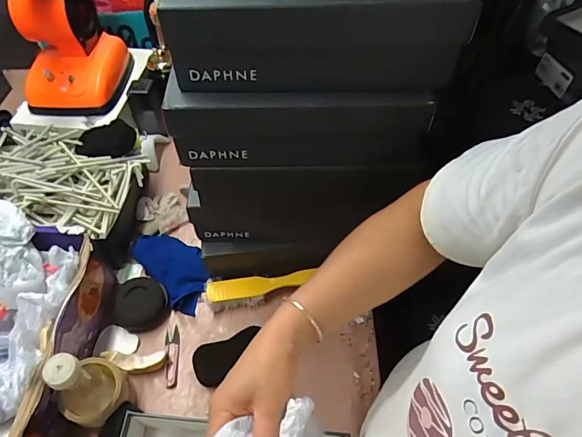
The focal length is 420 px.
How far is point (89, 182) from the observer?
0.746m

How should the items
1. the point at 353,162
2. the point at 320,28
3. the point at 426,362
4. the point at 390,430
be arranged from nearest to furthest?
the point at 426,362, the point at 390,430, the point at 320,28, the point at 353,162

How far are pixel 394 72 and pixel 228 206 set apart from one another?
28.4cm

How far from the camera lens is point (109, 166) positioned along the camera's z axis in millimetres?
762

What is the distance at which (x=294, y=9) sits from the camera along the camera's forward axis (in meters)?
0.393

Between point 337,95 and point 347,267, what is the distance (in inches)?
7.45

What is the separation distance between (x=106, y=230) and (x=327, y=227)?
0.398 m

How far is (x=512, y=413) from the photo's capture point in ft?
0.770

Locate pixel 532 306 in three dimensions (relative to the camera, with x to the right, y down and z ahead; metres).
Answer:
(0.138, 0.051, 0.246)

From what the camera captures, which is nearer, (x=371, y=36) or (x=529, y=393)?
(x=529, y=393)

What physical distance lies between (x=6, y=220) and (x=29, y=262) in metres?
0.074

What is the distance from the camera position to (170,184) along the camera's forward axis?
0.884 m

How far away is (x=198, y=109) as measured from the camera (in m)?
0.457

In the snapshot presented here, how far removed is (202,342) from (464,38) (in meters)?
0.544

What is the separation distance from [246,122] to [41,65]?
561 millimetres

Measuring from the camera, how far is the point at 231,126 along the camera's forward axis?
1.559 feet

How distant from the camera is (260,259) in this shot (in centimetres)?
70.2

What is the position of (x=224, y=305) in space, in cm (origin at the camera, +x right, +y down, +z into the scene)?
(-11.6, 15.0, 70.5)

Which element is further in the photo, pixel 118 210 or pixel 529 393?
pixel 118 210

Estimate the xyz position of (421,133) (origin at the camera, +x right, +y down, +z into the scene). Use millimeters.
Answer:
(149, -97, 501)

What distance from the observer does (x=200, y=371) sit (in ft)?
2.067

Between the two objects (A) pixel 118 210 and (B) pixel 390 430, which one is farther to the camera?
(A) pixel 118 210

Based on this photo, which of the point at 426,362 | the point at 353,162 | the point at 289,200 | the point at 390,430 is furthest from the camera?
the point at 289,200
